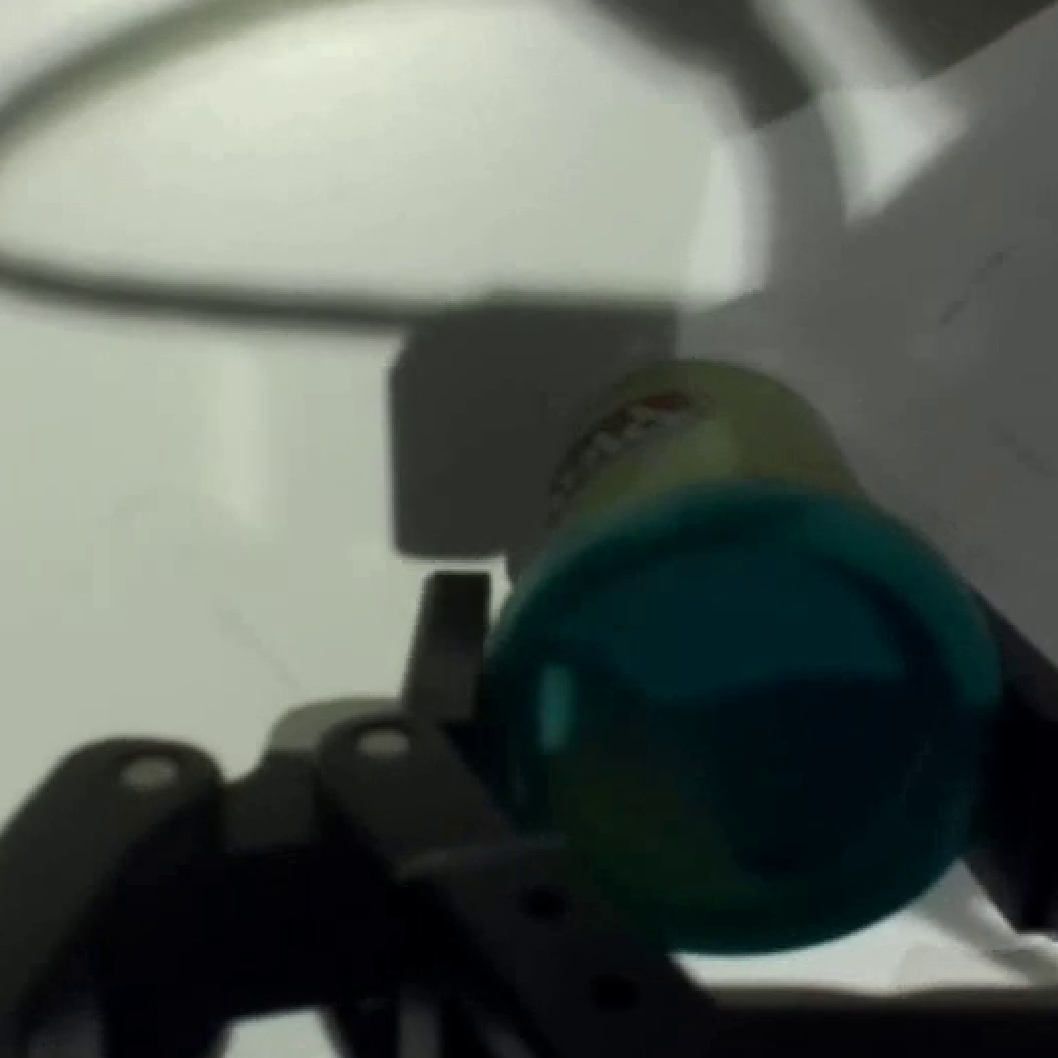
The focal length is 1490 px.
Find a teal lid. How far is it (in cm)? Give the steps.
Position in the image: (738, 677)
Edges: (486, 666), (977, 767)
Span in pixels = sqrt((977 - 486)**2 + (767 - 666)**2) = 501 px
Real span ~ 4.7 cm
Distance = focal length * real span / span in pixels = 1490 * 4.7 / 501 = 14.0 cm
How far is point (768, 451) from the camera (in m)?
0.157
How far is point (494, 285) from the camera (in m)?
0.184
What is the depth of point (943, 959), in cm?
22.0
